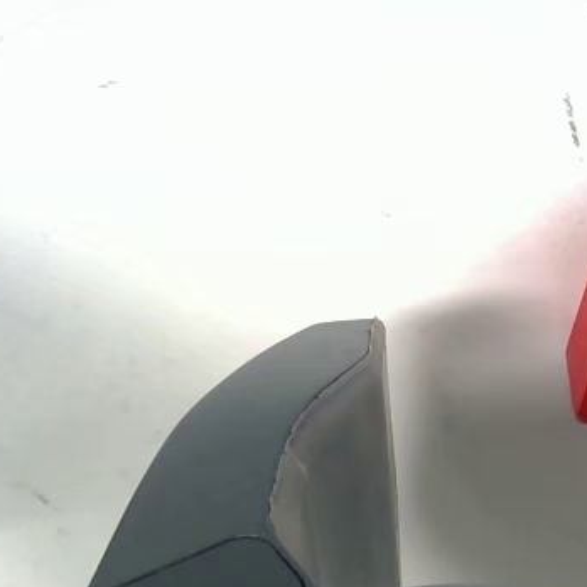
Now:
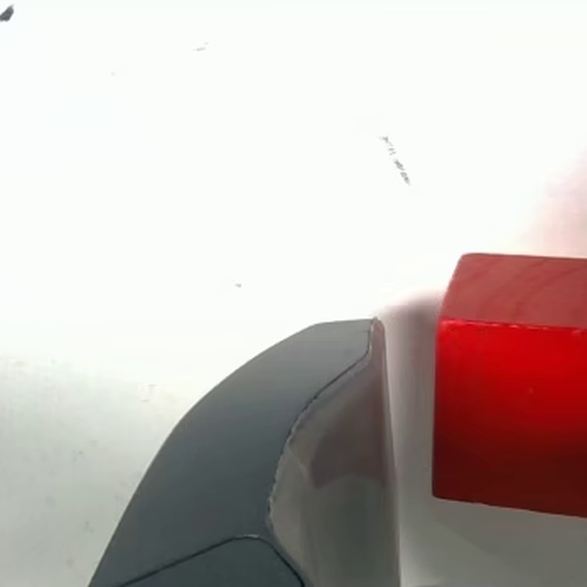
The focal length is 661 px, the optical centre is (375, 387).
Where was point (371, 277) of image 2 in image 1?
[519, 225]
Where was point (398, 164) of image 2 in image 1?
[572, 125]
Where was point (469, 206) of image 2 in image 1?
out of view
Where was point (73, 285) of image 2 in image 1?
[216, 192]
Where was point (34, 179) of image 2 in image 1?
[206, 81]
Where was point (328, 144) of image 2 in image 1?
[512, 96]
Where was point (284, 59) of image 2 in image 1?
[492, 11]
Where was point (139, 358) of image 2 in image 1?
[264, 272]
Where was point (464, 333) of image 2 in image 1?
out of view
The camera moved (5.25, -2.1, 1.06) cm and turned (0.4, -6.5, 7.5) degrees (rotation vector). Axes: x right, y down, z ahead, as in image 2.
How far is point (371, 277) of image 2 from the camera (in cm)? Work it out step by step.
Same point in image 1: (519, 225)
Lens distortion: small
With the camera's turn undone = (519, 225) rotated by (-0.4, 6.5, -7.5) degrees = (576, 202)
Shift in x = 576 − 371 = 205 px
Pixels from centre = 576 − 375 = 201 px
Depth = (focal length × move right − pixels from centre × move ahead) / shift = (661 × 5.25 − 201 × 1.06) / 205 = (3470.25 − 213.06) / 205 = 3257.19 / 205 = 15.9 cm
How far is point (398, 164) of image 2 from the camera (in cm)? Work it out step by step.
Same point in image 1: (572, 125)
Lens distortion: small
With the camera's turn undone = (572, 125) rotated by (-0.4, 6.5, -7.5) degrees = (618, 91)
Shift in x = 618 − 398 = 220 px
Pixels from centre = 618 − 375 = 243 px
Depth = (focal length × move right − pixels from centre × move ahead) / shift = (661 × 5.25 − 243 × 1.06) / 220 = (3470.25 − 257.58) / 220 = 3212.67 / 220 = 14.6 cm
